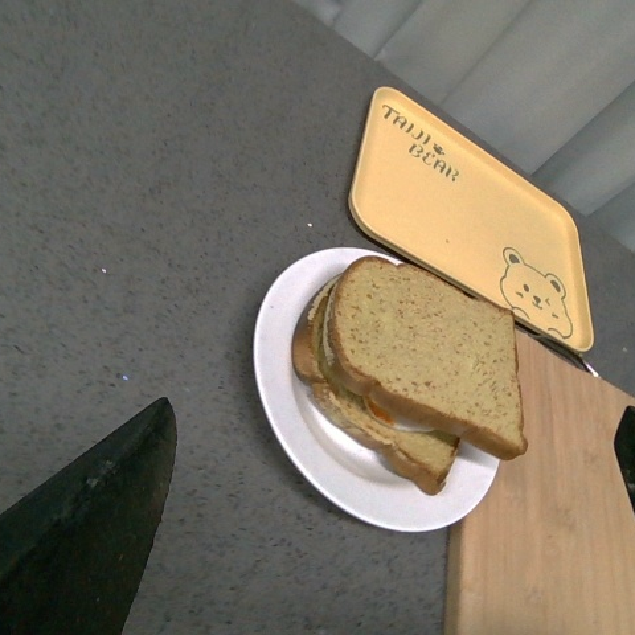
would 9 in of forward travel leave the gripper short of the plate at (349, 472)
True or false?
False
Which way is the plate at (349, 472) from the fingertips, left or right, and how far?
Estimate: 0.3 in left.
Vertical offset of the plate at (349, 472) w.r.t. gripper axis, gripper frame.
About 6.5 in down.
